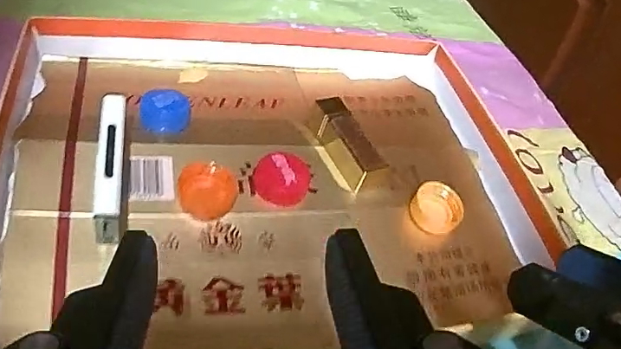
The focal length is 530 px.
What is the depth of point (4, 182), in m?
0.25
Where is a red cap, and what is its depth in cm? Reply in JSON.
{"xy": [282, 175], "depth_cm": 27.5}
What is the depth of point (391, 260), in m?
0.26
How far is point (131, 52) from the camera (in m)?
0.35
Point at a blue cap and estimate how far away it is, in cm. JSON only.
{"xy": [166, 108], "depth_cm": 30.2}
